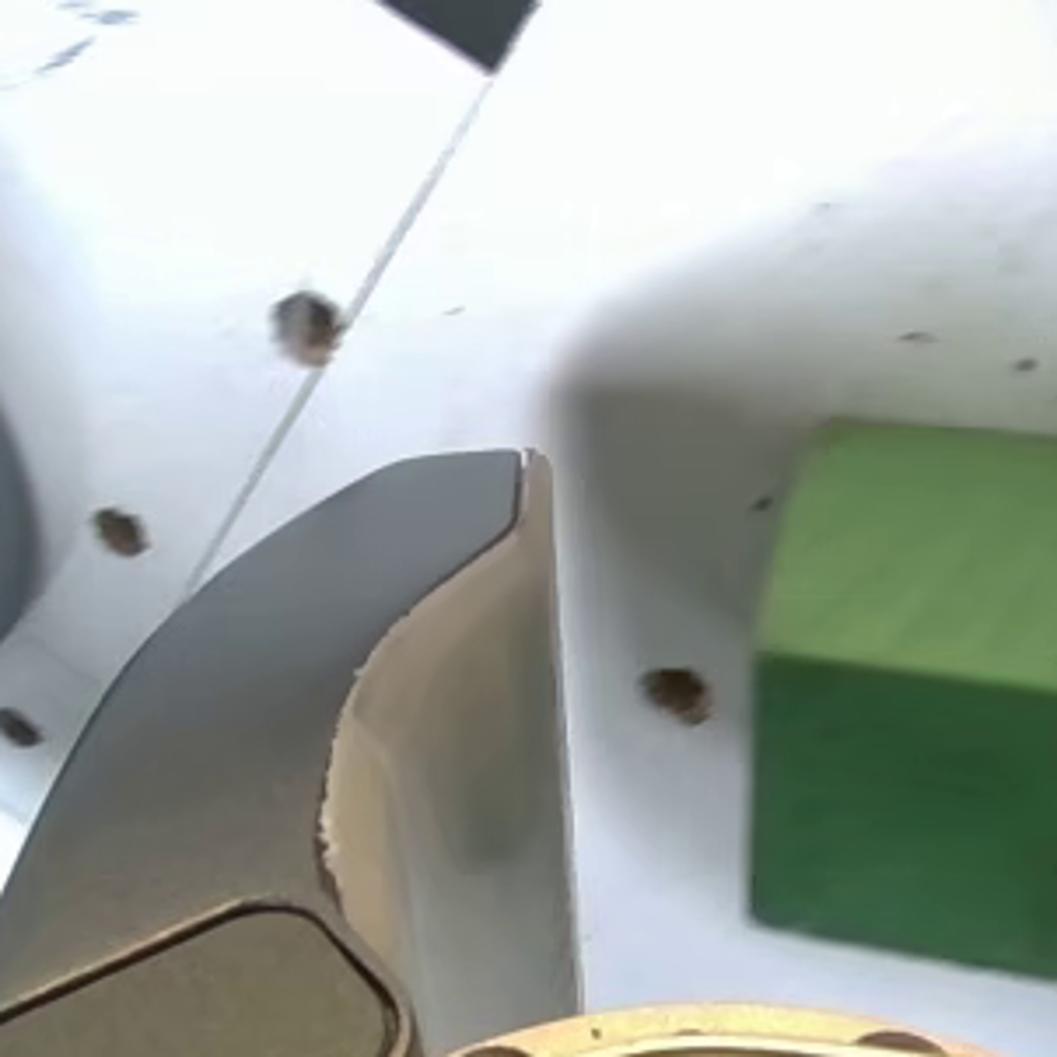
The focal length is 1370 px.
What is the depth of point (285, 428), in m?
0.175
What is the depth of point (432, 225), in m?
0.150
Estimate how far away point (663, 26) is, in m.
0.129
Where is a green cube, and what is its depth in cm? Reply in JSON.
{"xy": [992, 698], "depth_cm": 11.8}
